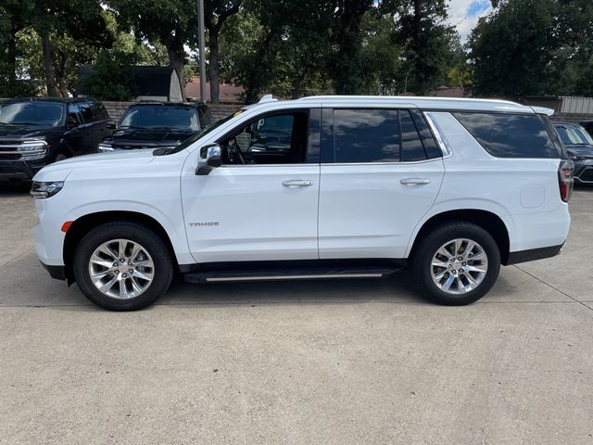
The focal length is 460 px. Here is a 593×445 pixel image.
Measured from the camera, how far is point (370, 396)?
9.91 ft

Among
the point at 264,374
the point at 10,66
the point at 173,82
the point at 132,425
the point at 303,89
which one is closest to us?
the point at 132,425

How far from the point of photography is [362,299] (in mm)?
4574

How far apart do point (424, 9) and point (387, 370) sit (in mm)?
20904

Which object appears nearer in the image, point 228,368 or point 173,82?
point 228,368

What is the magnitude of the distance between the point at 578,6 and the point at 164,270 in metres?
27.7

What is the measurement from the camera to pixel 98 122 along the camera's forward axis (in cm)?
1108

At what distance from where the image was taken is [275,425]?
2.73 meters

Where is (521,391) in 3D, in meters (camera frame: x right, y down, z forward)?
(1.52, 1.14, 3.09)

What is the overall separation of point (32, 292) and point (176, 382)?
2.39 m

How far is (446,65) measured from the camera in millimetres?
21891

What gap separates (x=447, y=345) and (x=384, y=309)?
78 centimetres

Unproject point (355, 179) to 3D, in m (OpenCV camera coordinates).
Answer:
(0.53, -0.39, 4.14)

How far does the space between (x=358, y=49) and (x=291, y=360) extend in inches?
700

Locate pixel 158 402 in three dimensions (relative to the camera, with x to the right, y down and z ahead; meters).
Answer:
(-0.88, 1.15, 2.92)

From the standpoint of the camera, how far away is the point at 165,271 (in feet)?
13.5

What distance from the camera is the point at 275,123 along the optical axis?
4.97 meters

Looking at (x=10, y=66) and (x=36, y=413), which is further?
(x=10, y=66)

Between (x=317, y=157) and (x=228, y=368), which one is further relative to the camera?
(x=317, y=157)

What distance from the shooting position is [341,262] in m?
4.41

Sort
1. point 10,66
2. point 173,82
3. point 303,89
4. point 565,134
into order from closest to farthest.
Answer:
point 565,134, point 10,66, point 173,82, point 303,89

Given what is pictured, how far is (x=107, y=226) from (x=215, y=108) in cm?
1243

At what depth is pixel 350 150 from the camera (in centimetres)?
421
